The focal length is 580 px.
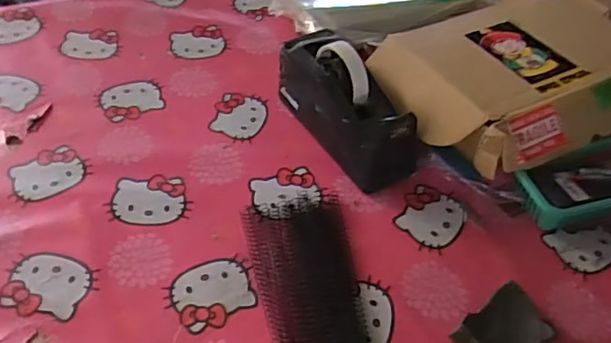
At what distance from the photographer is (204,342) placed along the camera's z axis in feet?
1.803

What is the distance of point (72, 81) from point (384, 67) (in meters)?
0.420

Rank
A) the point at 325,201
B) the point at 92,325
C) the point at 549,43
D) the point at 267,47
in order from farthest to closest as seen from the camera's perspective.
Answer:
1. the point at 267,47
2. the point at 549,43
3. the point at 325,201
4. the point at 92,325

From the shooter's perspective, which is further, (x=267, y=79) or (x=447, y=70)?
(x=267, y=79)

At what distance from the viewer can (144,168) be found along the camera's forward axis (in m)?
0.694

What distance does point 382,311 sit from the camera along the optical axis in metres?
0.583

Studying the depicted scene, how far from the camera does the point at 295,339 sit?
546mm

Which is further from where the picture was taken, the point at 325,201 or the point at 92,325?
the point at 325,201

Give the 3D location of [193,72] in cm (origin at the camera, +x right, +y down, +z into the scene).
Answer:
(-15.7, -13.9, 82.2)

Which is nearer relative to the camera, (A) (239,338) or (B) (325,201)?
(A) (239,338)

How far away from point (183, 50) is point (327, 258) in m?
0.419

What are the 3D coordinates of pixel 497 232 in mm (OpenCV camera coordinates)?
(213, 68, 650)

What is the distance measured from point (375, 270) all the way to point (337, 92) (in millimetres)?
207

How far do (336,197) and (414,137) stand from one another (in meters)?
0.113

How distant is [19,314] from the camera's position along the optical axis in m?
0.558

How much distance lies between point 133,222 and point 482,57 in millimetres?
457

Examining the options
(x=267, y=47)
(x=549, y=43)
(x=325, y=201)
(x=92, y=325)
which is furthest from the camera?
(x=267, y=47)

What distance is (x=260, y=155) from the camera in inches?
28.25

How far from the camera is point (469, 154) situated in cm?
66.3

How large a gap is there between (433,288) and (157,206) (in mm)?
314

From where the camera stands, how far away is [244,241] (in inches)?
24.81

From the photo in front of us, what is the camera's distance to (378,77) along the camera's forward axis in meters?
0.736

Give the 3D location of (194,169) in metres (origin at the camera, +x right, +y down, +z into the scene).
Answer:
(-0.132, -0.002, 0.695)
